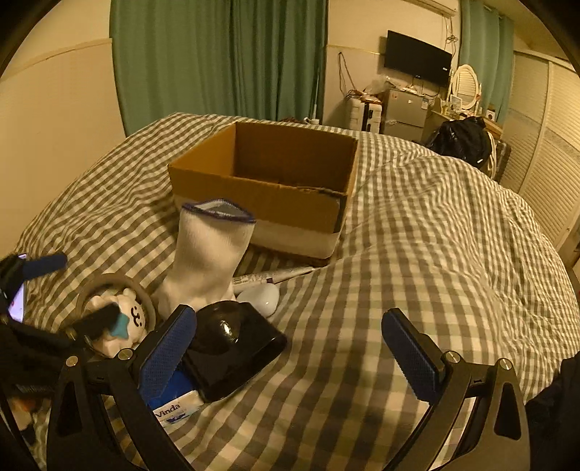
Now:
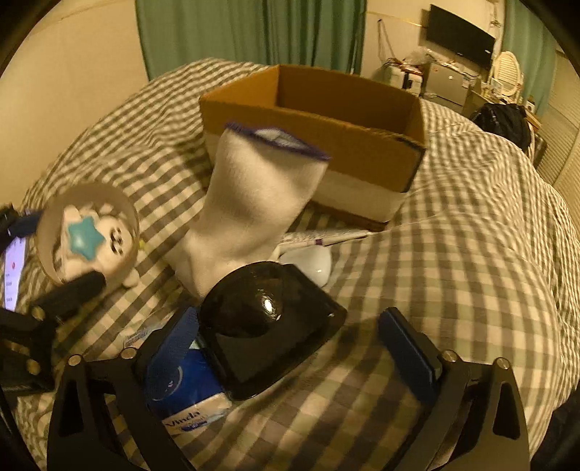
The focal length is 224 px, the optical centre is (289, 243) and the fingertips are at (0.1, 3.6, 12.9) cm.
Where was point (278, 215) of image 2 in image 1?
[223, 264]
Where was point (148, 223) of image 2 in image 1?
[134, 272]
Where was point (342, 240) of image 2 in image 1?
[289, 277]
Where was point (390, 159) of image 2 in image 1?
[318, 209]
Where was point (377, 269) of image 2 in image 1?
[312, 298]
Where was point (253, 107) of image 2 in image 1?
[208, 175]
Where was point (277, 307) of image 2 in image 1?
[235, 333]
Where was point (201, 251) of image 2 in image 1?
[175, 293]
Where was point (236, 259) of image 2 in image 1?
[198, 296]
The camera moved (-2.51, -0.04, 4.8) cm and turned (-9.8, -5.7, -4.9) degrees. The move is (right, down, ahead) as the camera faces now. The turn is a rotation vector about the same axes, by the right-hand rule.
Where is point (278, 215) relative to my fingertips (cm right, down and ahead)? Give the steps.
Same point in image 1: (223, 264)
Lens distortion: too large to triangulate
Depth by eye ≈ 11.2 cm
Right of the camera = (x - centre x) · depth / focal length = (278 - 289) · 11.2 / 224 = -0.5 cm
Down from the camera = (y - centre y) · depth / focal length = (215 - 243) · 11.2 / 224 = -1.4 cm
Offset = (right, down, depth) - fingertips = (-0.5, -1.4, 11.2) - (0.1, 3.6, 12.9) = (-0.6, -5.0, -1.7) cm
If I closed now, would that point be between the fingertips? no
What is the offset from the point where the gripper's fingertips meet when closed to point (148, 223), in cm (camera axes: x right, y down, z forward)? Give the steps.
Same point in image 1: (134, 272)
Lens distortion: too large to triangulate
Depth by eye ≈ 16.5 cm
Right of the camera ≈ -12.2 cm
Down from the camera ≈ -1.7 cm
Offset = (right, down, depth) - fingertips = (-12.2, -1.7, 16.5) - (0.1, 3.6, 12.9) = (-12.3, -5.3, 3.6) cm
If I closed now, would that point be between the fingertips? no
